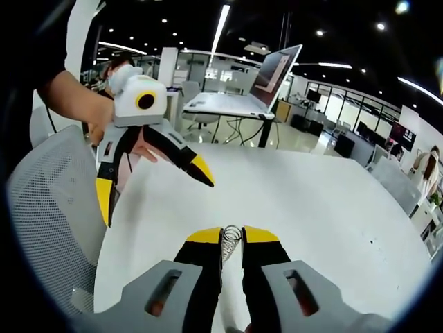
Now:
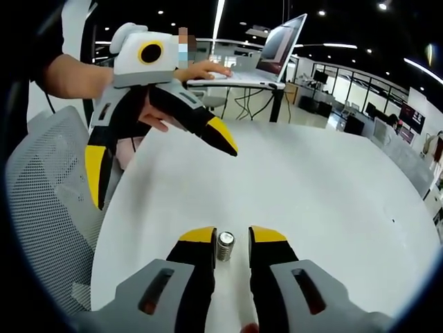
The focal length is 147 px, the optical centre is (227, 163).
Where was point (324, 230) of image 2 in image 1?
[298, 253]
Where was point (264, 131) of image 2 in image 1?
[251, 156]
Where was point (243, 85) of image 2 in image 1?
[234, 114]
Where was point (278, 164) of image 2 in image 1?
[261, 191]
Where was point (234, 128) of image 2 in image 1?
[223, 154]
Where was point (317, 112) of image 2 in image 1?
[308, 131]
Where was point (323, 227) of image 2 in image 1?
[297, 250]
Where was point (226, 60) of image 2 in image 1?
[223, 74]
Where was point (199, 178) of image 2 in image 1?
[189, 202]
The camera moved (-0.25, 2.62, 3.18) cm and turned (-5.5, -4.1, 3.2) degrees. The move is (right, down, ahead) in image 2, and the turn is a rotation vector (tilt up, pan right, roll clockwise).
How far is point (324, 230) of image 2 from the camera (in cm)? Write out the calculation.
Match in image 1: (298, 253)
Lens distortion: too large to triangulate
Depth by eye ≈ 17.3 cm
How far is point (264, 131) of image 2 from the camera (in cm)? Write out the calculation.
Match in image 1: (251, 156)
Lens distortion: small
With the camera's turn undone = (251, 156) rotated by (5.5, 4.1, -3.2) degrees = (261, 140)
Disparity in y = 140 − 131 = 9 px, too small to triangulate
Depth by eye ≈ 43.8 cm
